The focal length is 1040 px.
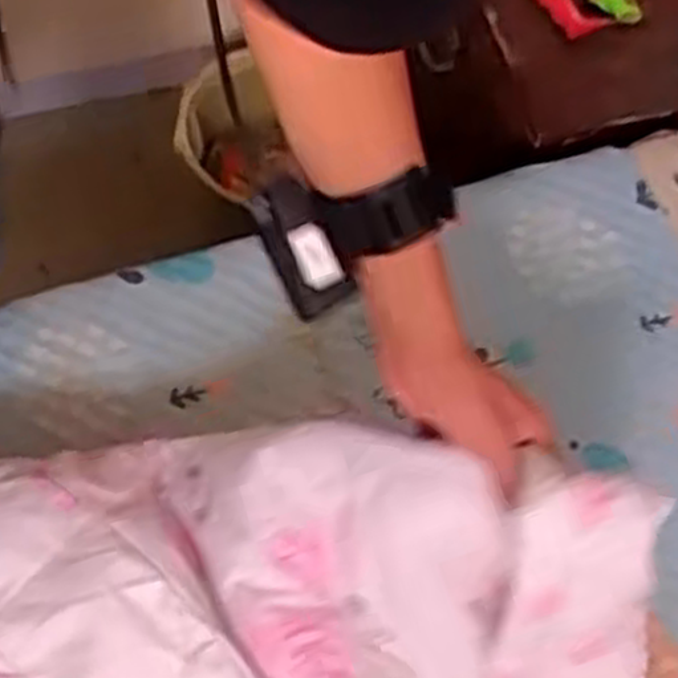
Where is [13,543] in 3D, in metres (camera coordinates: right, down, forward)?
(-0.203, 0.127, 0.626)

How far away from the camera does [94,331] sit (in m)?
0.83

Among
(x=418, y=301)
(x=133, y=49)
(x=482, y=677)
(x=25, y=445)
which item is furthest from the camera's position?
(x=133, y=49)

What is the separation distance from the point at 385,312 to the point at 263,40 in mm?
154

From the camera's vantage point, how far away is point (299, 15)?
16.75 inches

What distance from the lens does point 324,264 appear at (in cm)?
53.4

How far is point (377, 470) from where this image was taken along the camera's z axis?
61.7cm

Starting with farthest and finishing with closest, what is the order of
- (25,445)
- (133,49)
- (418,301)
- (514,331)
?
(133,49)
(514,331)
(25,445)
(418,301)

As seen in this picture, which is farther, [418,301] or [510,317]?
[510,317]

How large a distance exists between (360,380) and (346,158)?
306 mm

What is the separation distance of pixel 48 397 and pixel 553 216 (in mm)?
453

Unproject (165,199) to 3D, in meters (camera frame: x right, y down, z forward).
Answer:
(-0.251, -0.200, 1.514)

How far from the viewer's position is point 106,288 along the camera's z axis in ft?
2.78

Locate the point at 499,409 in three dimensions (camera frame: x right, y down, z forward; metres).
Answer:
(0.087, 0.040, 0.593)

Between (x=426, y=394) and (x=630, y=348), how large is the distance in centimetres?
36.8

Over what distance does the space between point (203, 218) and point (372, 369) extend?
74.3cm

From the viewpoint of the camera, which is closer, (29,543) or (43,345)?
(29,543)

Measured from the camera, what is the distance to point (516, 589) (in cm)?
57.5

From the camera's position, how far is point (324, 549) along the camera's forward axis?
2.059ft

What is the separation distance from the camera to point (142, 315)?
0.84 metres

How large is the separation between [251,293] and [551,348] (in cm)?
24.6

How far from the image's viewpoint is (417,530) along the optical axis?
0.62 metres
